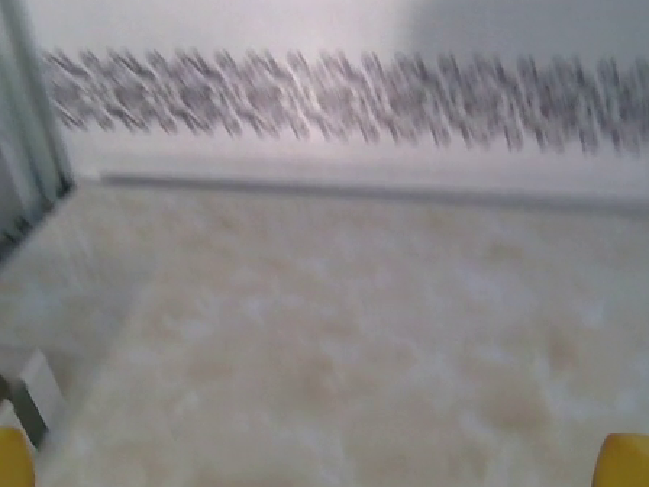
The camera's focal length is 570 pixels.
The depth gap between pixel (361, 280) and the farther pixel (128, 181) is 13 cm.
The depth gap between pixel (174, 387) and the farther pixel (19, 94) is 16 cm.
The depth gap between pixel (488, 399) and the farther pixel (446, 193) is 19 cm.
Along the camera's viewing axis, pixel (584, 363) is 33 cm out.
